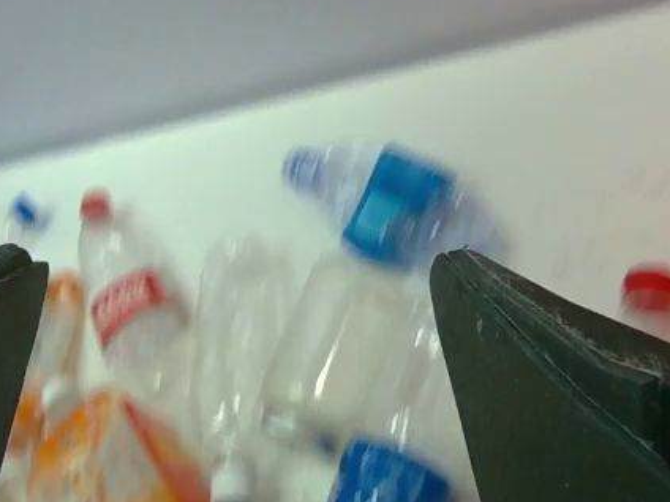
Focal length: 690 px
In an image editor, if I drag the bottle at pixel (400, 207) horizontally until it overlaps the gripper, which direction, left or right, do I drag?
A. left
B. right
A. left
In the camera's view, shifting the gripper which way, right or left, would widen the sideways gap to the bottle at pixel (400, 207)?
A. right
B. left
B. left
